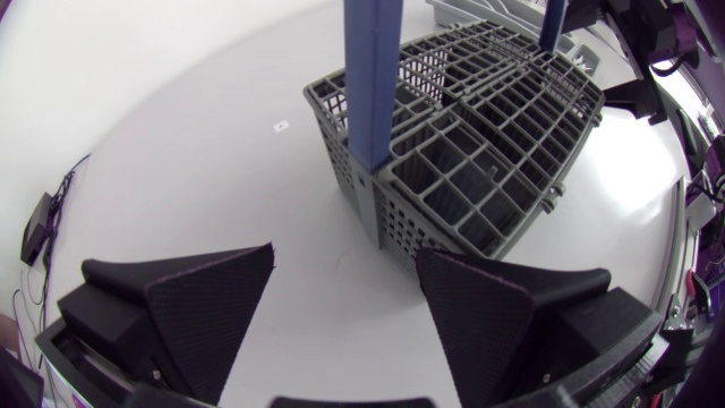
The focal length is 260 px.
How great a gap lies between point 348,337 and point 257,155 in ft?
0.730

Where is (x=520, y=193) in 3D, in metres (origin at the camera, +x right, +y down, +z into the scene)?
(0.078, 0.004, 0.101)

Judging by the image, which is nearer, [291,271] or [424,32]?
[291,271]

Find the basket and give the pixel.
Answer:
(476,159)

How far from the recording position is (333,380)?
0.161 meters

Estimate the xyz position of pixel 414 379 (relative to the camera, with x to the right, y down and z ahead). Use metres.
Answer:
(0.048, 0.151, 0.154)

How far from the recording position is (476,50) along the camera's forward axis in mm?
166

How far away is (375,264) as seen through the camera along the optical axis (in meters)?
0.210

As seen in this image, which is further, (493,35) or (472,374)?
(493,35)

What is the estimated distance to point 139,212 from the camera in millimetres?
273

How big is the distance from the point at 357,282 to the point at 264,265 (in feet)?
0.408

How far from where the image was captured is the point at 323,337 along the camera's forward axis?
0.182 m

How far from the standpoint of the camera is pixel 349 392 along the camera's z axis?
153 millimetres

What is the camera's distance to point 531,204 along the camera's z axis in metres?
0.096

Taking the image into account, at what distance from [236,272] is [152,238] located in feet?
0.918

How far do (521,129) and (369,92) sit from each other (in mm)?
96

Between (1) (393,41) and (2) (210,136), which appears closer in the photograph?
(1) (393,41)

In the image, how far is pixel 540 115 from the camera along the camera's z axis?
0.123 meters
